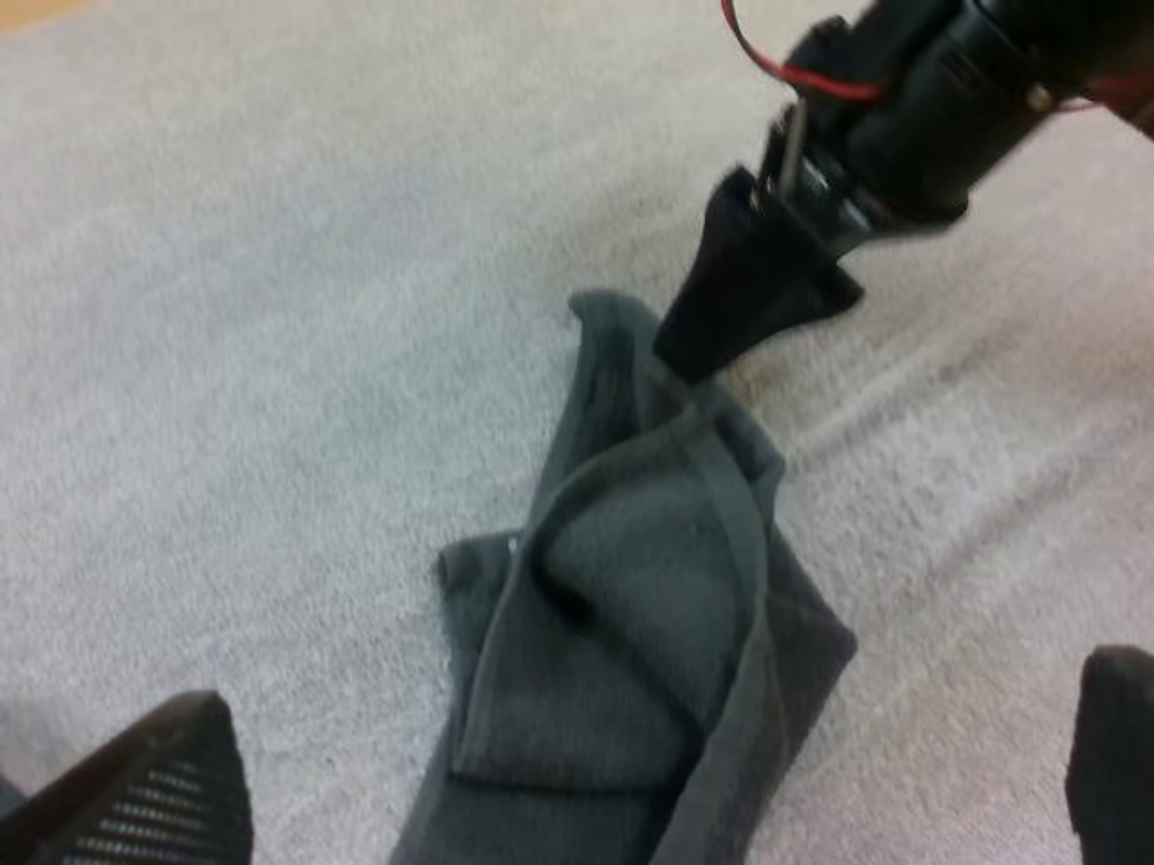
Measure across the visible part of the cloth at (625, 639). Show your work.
True size ≈ 15.1 cm
Edge pixels: (450, 549), (805, 733)
Apparent size = √((805 − 450)² + (733 − 549)²) = 400 px
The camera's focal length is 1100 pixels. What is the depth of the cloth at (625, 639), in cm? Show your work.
Distance from the camera = focal length × true size ÷ apparent size = 1100 × 15.1 ÷ 400 = 41.5 cm
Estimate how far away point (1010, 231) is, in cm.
57.2
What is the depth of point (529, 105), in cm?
57.5
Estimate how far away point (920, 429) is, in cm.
49.5
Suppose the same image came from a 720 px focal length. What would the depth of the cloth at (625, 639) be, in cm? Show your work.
Distance from the camera = focal length × true size ÷ apparent size = 720 × 15.1 ÷ 400 = 27.2 cm
